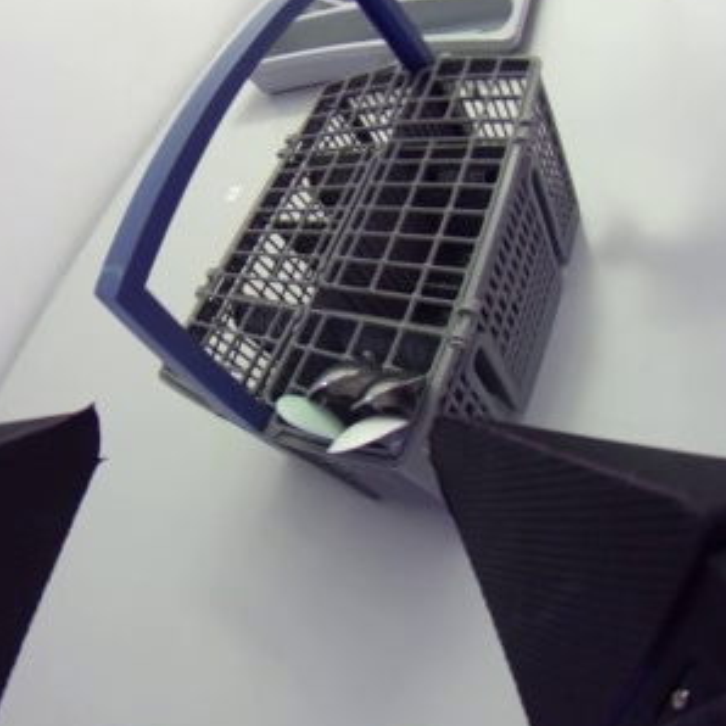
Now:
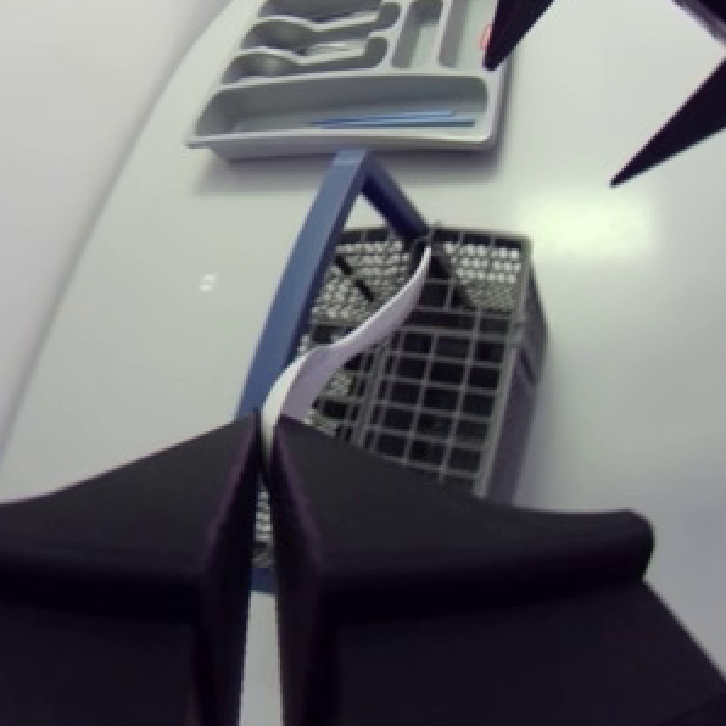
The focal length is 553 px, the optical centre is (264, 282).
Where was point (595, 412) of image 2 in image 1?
[629, 280]
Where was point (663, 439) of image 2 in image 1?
[710, 306]
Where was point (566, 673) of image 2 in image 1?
on the gripper
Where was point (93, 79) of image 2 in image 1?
[147, 28]
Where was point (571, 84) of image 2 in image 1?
[598, 3]
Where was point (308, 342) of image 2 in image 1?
[305, 167]
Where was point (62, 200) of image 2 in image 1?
[105, 135]
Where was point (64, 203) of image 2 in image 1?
[108, 138]
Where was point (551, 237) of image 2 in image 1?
[577, 122]
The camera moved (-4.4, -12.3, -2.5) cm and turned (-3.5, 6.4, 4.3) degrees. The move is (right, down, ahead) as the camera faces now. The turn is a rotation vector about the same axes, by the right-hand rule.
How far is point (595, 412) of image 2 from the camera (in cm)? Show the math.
Match in image 1: (629, 280)
Lens distortion: too large to triangulate
Estimated depth: about 32.1 cm
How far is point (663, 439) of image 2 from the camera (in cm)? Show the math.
Match in image 1: (710, 306)
Lens distortion: too large to triangulate
Estimated depth: about 28.4 cm
